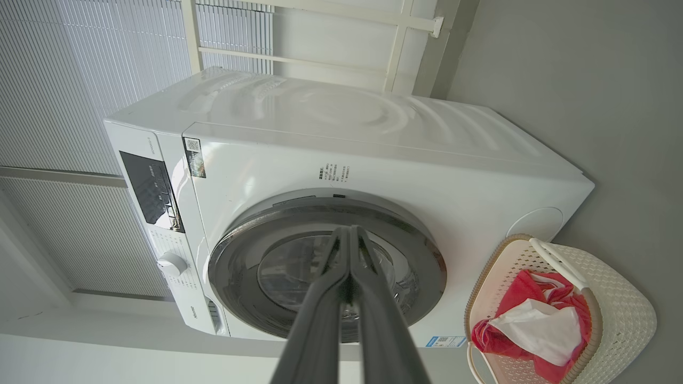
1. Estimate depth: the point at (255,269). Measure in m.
About 0.518 m.
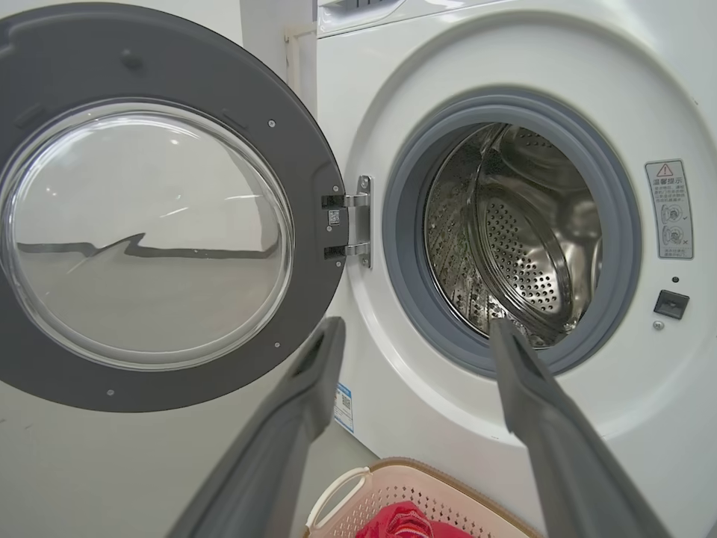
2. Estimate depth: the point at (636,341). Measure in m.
About 0.305 m.
